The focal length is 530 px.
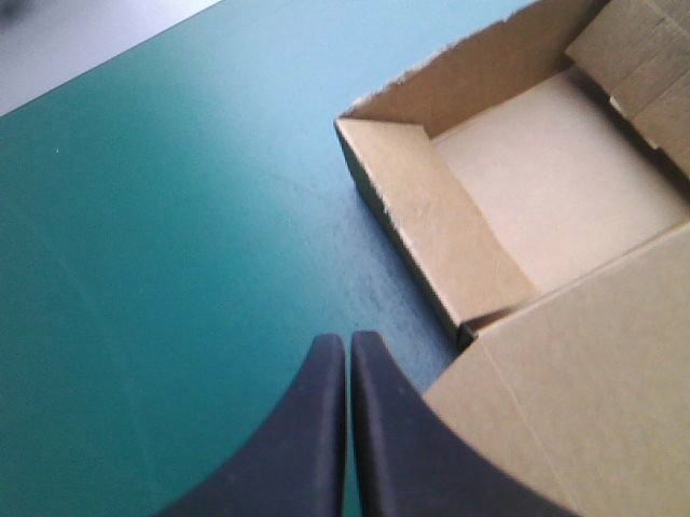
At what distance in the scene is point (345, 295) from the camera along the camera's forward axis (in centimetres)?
45.2

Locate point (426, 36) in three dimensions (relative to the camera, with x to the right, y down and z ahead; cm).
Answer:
(8.6, -19.7, 53.6)

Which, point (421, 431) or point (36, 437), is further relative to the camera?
point (36, 437)

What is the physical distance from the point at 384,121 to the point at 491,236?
0.124 m

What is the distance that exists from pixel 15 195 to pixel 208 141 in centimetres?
20.8

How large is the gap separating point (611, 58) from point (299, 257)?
0.296 meters

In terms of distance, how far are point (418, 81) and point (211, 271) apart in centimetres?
24.4

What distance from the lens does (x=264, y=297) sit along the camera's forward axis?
462 mm

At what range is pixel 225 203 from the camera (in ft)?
1.655

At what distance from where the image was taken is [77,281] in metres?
0.498

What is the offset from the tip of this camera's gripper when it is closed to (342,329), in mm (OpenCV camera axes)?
(0, 49, 321)

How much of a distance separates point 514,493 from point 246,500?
0.031m

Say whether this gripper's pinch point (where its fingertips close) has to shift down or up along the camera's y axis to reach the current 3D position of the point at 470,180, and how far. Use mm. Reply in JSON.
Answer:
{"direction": "up", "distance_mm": 77}

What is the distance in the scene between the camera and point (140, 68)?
0.590 meters

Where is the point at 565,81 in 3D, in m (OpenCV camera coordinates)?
(0.202, -0.136, 0.482)

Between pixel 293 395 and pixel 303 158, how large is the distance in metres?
0.431

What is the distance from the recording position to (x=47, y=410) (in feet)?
1.485

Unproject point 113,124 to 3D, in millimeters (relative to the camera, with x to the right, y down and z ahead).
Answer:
(-239, -114, 565)

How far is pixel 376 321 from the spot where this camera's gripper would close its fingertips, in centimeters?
32.3

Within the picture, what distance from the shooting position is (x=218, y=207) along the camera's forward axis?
50.4 centimetres

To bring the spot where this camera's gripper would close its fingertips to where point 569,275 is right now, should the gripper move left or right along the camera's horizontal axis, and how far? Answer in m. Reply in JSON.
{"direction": "right", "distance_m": 0.179}

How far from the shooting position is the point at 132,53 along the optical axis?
601mm

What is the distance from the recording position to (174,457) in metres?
0.422

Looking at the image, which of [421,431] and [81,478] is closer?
[421,431]

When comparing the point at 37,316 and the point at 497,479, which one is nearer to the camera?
the point at 497,479
